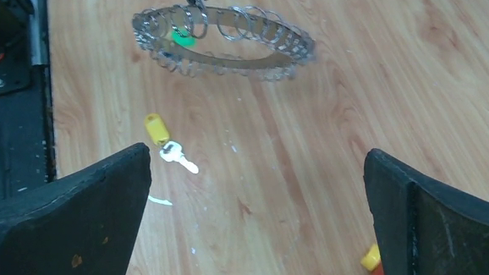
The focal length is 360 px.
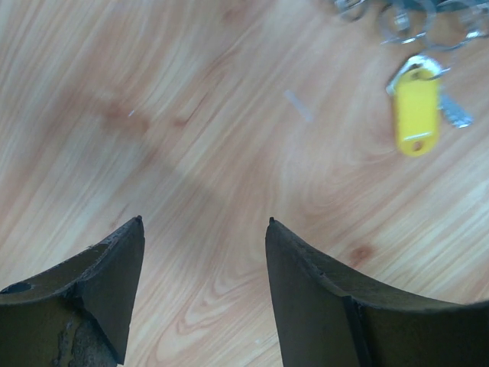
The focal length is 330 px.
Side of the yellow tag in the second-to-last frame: left.
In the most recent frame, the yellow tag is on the right.
